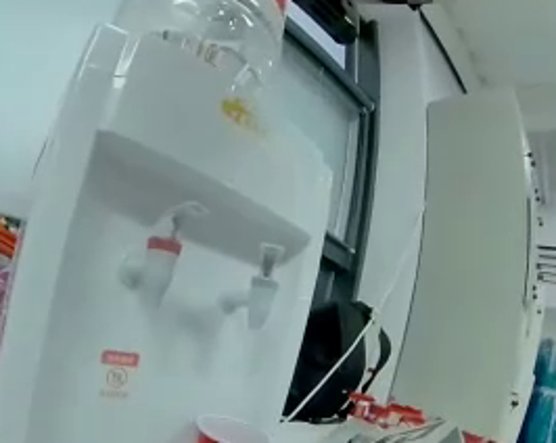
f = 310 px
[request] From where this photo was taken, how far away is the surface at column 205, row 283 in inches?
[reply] 11.2 in.
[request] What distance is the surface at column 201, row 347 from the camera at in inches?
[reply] 10.6 in.
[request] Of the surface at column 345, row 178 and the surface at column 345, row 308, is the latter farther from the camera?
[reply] Nope.
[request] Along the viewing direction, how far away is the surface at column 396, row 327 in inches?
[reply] 50.1 in.
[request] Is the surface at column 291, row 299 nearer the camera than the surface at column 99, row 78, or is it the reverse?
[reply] The surface at column 99, row 78.
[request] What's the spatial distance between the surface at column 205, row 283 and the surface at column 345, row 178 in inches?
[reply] 55.8 in.
